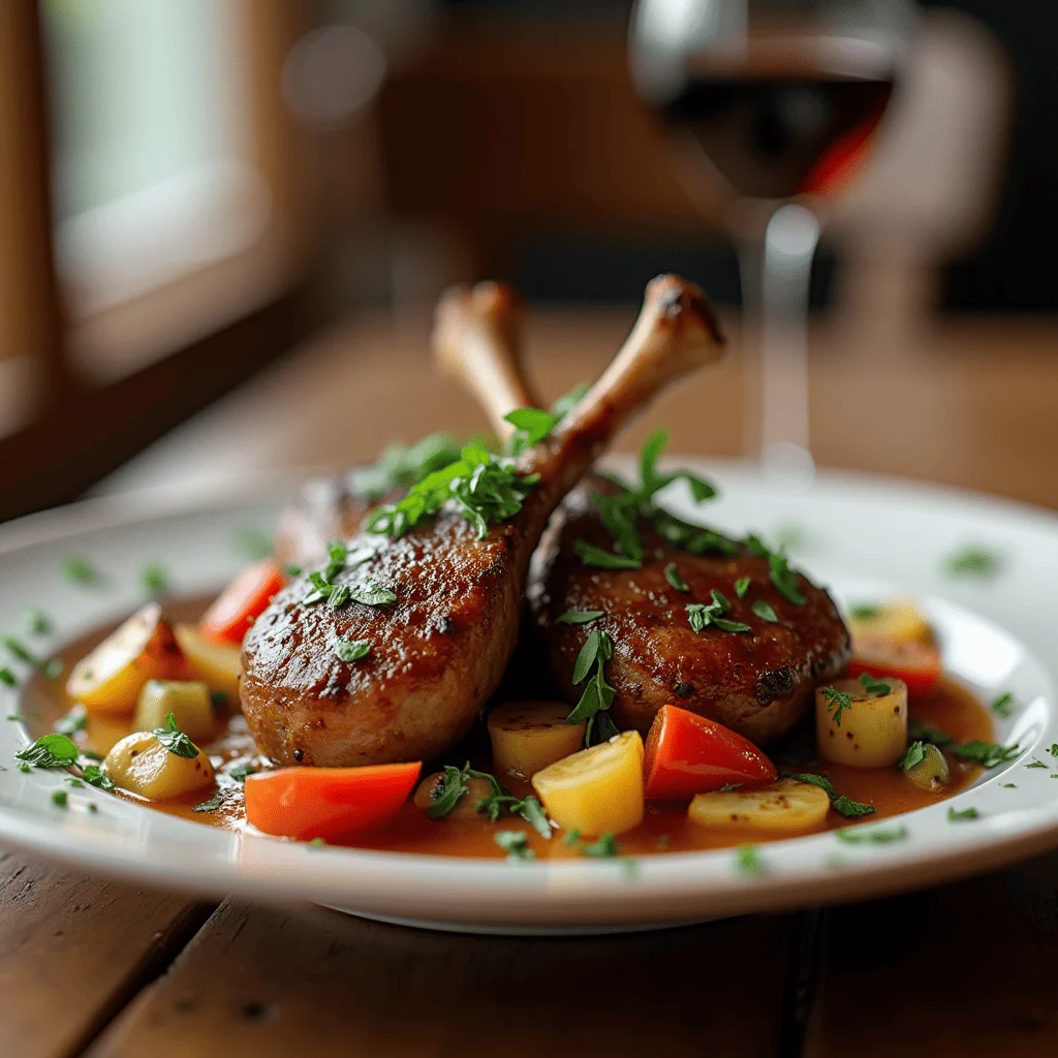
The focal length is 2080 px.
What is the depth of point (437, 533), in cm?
48.5
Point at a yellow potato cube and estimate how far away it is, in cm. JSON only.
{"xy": [763, 807], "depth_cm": 43.5}
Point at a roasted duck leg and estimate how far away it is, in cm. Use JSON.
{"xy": [443, 585], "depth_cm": 46.5}
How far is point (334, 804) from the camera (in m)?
0.428
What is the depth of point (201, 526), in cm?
63.1
